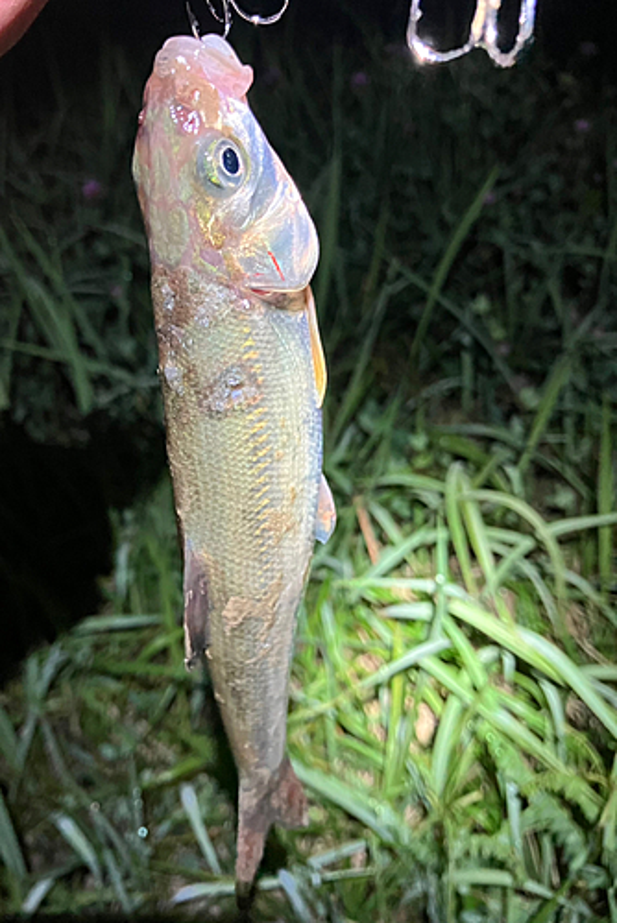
The fish seen at (237, 405) appears at a camera distance of 19cm.
In this image, the depth of the point at (248, 154) is roughly 18cm.
The z-distance from the camera to the point at (276, 203) is 19cm.
